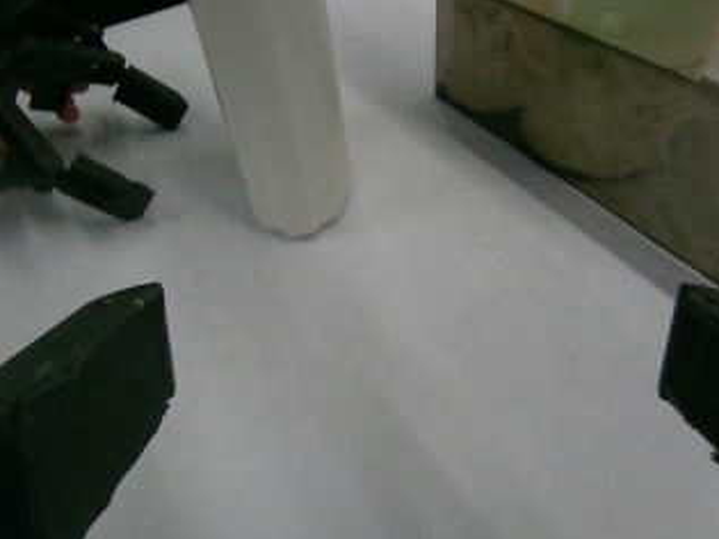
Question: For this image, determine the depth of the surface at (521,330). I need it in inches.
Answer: around 8.2 in

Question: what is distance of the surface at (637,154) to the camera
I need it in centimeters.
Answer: around 21.3 cm

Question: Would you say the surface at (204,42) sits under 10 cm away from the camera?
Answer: no

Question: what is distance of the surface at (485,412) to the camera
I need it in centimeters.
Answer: around 18.7 cm

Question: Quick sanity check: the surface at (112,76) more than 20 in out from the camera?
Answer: no

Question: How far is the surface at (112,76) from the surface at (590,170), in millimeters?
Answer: around 277 mm

